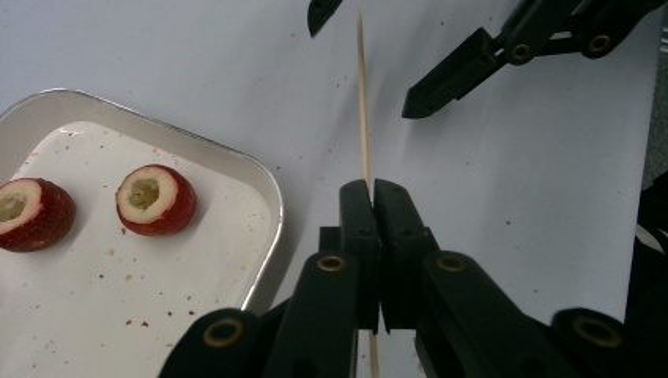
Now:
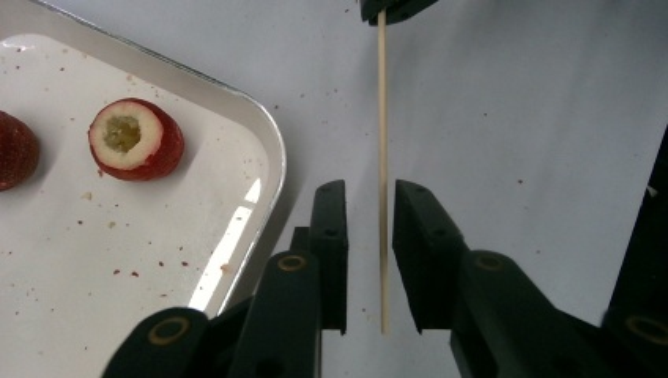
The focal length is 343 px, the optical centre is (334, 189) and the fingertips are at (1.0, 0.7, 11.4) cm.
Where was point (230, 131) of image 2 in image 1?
[237, 190]
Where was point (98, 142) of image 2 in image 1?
[123, 201]
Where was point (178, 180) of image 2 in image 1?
[190, 235]
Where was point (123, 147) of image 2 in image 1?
[144, 205]
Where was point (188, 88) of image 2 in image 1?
[202, 156]
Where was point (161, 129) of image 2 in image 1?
[176, 188]
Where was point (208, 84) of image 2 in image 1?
[218, 150]
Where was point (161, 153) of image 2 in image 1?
[175, 209]
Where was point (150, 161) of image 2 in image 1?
[165, 216]
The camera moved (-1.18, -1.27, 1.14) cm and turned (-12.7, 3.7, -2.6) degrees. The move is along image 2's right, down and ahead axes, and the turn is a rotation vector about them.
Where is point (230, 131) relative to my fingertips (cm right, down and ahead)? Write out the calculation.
Match in image 1: (237, 190)
Lens distortion: small
Corrected for the turn = (237, 190) rotated by (12.7, -3.7, 2.6) degrees = (211, 107)
Disparity in y = 107 − 131 = -24 px
Pixels from centre = 107 − 189 = -82 px
Depth = (focal length × move down − pixels from centre × move ahead) ÷ disparity = (343 × (-1.27) − (-82) × 1.14) ÷ (-24) = (-435.61 − (-93.48)) ÷ (-24) = -342.13 ÷ (-24) = 14.3 cm
Right of the camera = (x − centre x) × depth ÷ focal length = (230 − 334) × 14.3 ÷ 343 = -4.3 cm
Down from the camera = (y − centre y) × depth ÷ focal length = (131 − 189) × 14.3 ÷ 343 = -2.4 cm
Offset = (right, down, depth) − fingertips = (-4.3, -2.4, 14.3) − (1.0, 0.7, 11.4) = (-5.3, -3.1, 2.9) cm
Would the fingertips close on that exact spot? no
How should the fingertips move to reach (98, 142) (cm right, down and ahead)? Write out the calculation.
Match in image 1: (123, 201)
Lens distortion: small
Corrected for the turn = (123, 201) rotated by (12.7, -3.7, 2.6) degrees = (88, 112)
Disparity in y = 112 − 142 = -30 px
Pixels from centre = 112 − 189 = -77 px
Depth = (focal length × move down − pixels from centre × move ahead) ÷ disparity = (343 × (-1.27) − (-77) × 1.14) ÷ (-30) = (-435.61 − (-87.78)) ÷ (-30) = -347.83 ÷ (-30) = 11.6 cm
Right of the camera = (x − centre x) × depth ÷ focal length = (98 − 334) × 11.6 ÷ 343 = -8.0 cm
Down from the camera = (y − centre y) × depth ÷ focal length = (142 − 189) × 11.6 ÷ 343 = -1.6 cm
Offset = (right, down, depth) − fingertips = (-8.0, -1.6, 11.6) − (1.0, 0.7, 11.4) = (-9.0, -2.3, 0.2) cm
Would the fingertips close on that exact spot? no
